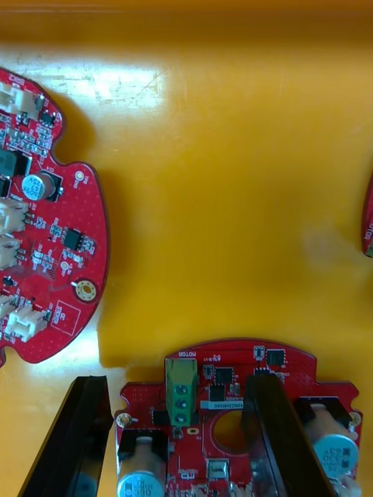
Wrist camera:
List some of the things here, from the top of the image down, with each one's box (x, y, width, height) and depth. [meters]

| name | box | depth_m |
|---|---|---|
| red circuit board | [0, 68, 109, 298] | 0.084 |
| red circuit board | [116, 339, 242, 158] | 0.115 |

